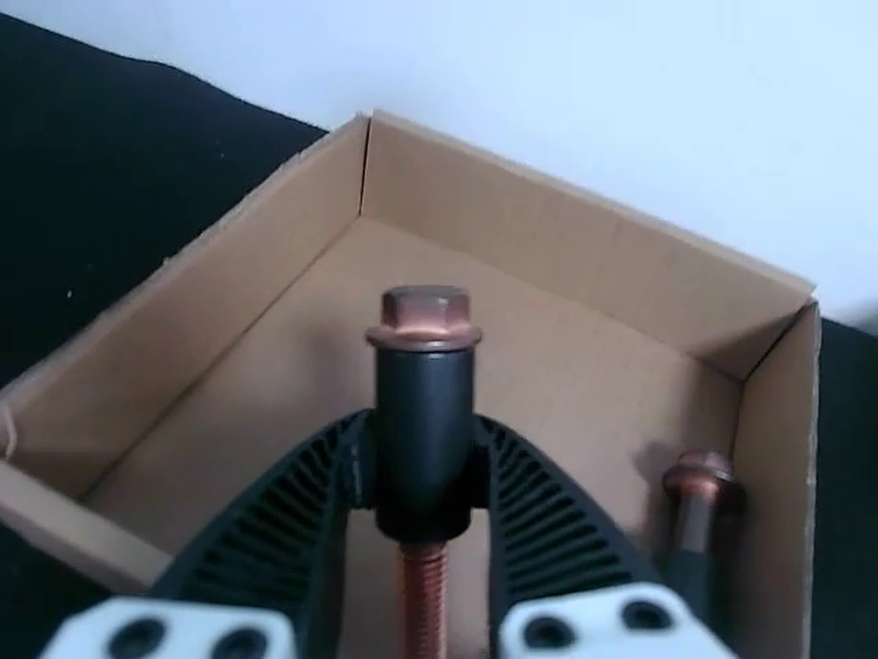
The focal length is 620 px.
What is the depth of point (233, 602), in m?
0.078
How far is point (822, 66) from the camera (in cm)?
19.0
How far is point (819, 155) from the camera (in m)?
0.207
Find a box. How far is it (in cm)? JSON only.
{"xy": [641, 343], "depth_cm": 20.9}
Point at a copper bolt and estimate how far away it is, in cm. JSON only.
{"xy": [700, 483], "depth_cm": 16.0}
